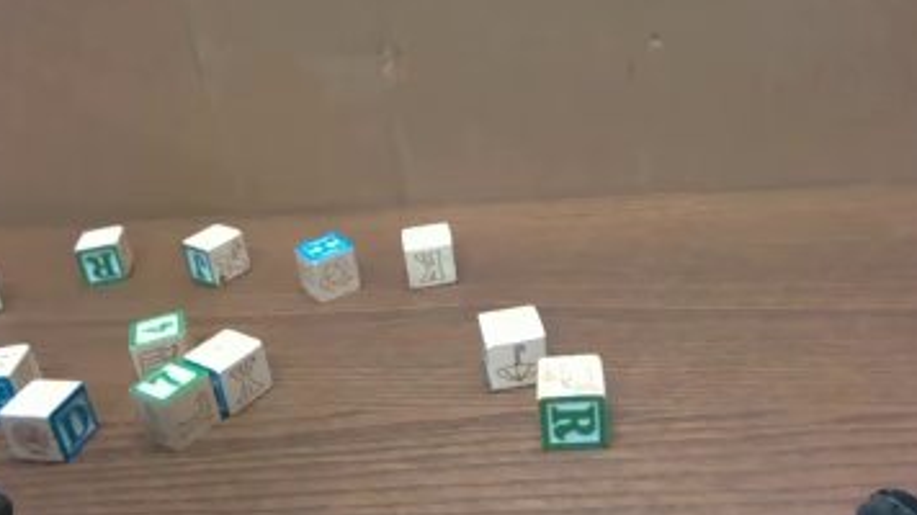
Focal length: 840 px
Tell me the actual length of the teal-lettered cube at pixel (570, 372).
A. 4 cm B. 7 cm
A

Looking at the picture, what's the actual width of the teal-lettered cube at pixel (570, 372)?
A. 6 cm B. 3 cm C. 10 cm D. 20 cm
B

Give me the depth of the teal-lettered cube at pixel (570, 372).
A. 79 cm B. 112 cm C. 55 cm D. 39 cm
D

